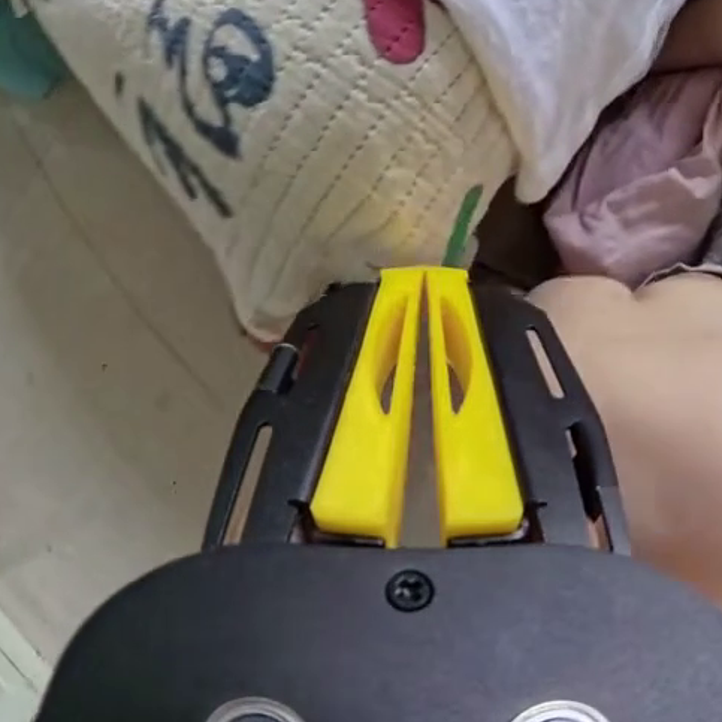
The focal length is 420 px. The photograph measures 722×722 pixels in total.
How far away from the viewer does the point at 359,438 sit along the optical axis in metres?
0.079

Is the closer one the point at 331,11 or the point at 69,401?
the point at 331,11

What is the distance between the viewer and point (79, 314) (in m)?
0.805

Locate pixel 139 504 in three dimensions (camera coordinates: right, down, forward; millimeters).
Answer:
(-486, 331, 862)

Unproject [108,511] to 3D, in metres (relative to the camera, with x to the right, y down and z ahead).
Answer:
(-0.582, 0.370, 0.877)

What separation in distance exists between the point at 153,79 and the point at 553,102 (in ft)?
0.650

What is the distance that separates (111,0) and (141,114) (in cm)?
8.0

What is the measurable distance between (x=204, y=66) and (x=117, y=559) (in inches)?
43.34

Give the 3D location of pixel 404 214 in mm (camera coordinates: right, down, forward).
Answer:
(18, -62, 171)

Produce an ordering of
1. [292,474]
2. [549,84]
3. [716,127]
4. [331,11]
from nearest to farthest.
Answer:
1. [292,474]
2. [331,11]
3. [549,84]
4. [716,127]

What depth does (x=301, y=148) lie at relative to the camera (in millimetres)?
153

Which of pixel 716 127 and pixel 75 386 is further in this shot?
pixel 75 386

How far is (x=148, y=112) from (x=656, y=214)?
1.691 ft

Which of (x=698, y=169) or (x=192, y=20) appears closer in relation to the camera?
(x=192, y=20)

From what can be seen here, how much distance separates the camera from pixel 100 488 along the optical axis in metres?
0.869

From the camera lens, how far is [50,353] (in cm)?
83.0

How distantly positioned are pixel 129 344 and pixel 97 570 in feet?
1.996

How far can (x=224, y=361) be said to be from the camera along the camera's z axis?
2.561ft

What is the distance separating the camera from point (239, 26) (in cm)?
13.4

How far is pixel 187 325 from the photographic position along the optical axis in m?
0.777

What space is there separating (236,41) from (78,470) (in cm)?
102.9

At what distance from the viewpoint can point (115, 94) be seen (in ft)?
0.608

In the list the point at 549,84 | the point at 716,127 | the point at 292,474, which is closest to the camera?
the point at 292,474
